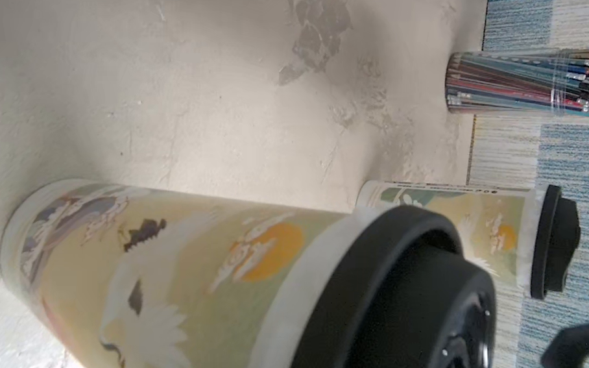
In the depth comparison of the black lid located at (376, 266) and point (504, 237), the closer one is the black lid located at (376, 266).
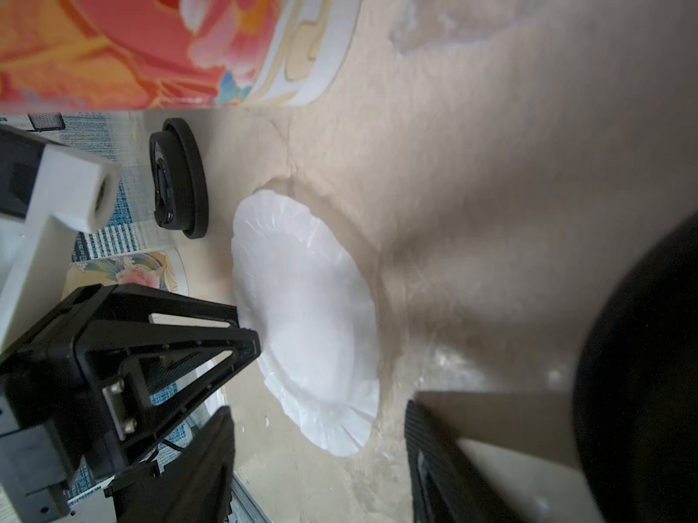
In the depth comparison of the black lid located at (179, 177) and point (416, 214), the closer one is point (416, 214).
